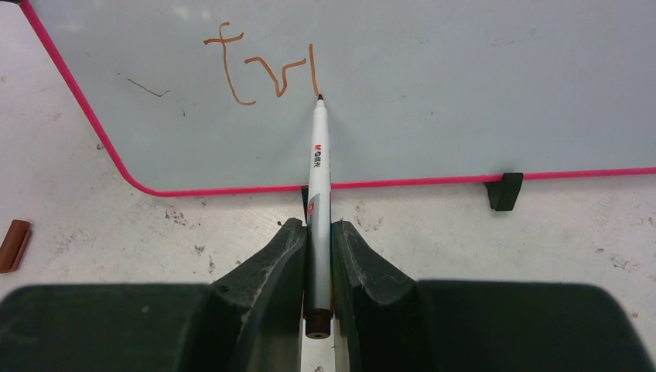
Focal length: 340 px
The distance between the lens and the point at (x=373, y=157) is 23 cm.
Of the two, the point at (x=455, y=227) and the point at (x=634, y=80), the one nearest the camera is the point at (x=634, y=80).
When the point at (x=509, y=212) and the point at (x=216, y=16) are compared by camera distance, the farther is the point at (x=509, y=212).
